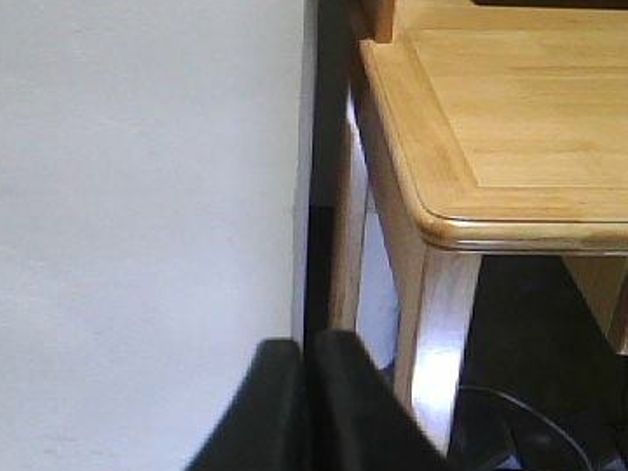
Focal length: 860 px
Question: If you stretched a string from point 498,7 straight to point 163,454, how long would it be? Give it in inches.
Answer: It's about 24.8 inches.

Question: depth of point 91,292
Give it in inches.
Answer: It's roughly 35.3 inches from the lens.

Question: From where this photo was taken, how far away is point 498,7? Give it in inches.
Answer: Roughly 34.0 inches.

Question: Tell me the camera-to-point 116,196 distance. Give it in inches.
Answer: It's 32.8 inches away.

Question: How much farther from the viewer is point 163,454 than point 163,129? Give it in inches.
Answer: Around 9.3 inches deeper.

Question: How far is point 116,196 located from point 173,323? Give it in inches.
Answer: 6.5 inches

